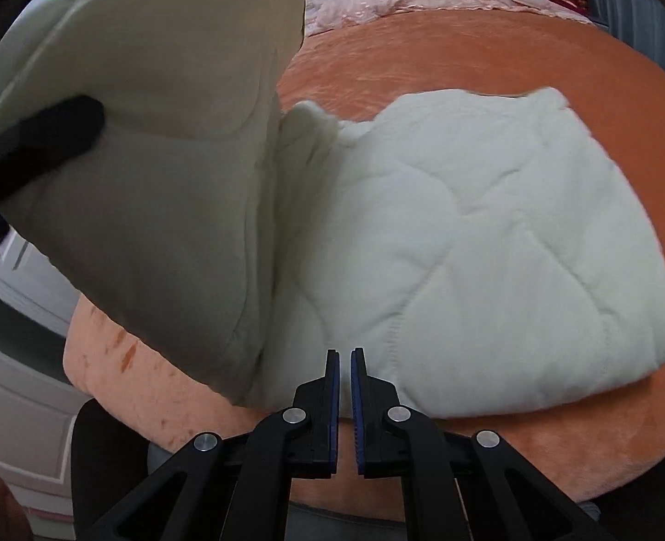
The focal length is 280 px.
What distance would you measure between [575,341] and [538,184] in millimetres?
85

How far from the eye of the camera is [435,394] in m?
0.114

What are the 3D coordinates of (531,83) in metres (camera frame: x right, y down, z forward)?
(0.292, -0.290, 0.281)

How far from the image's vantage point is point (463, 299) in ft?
0.387

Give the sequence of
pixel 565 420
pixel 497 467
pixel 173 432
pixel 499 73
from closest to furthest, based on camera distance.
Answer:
pixel 497 467
pixel 565 420
pixel 173 432
pixel 499 73

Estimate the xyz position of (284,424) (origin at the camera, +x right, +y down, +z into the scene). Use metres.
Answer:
(-0.014, 0.042, 0.070)

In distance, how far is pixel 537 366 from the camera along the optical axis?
0.304 ft

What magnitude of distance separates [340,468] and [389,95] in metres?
0.455

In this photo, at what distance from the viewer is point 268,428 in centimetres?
6.8

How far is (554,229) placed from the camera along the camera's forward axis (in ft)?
0.353

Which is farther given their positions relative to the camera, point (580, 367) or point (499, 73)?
point (499, 73)

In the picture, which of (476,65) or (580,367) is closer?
(580,367)

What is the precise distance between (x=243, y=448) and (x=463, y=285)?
4.31 inches

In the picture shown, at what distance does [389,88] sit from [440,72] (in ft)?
0.321

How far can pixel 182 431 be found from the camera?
0.666 ft

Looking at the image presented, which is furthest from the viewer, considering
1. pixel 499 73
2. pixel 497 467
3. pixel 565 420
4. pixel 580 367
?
pixel 499 73

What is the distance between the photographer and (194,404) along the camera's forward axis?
0.684 ft

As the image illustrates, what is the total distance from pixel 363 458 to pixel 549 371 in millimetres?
89

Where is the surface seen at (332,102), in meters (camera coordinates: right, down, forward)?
(-0.003, -0.278, 0.416)

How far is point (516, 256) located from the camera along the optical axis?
11.3cm

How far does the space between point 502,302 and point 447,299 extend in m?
0.026

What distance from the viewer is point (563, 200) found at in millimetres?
109

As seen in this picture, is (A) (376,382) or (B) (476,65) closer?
(A) (376,382)
